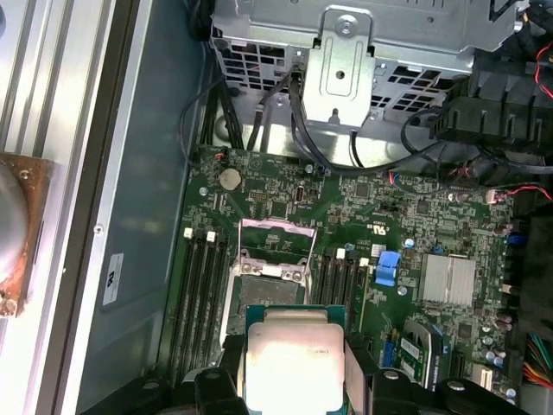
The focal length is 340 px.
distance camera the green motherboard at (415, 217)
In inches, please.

12.5 in

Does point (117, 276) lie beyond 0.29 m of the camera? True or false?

false

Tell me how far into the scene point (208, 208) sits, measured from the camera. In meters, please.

0.319 m

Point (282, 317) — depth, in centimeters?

15.3 cm

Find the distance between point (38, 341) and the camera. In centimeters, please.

33.4 cm

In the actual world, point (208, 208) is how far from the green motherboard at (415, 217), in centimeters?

19.2 cm

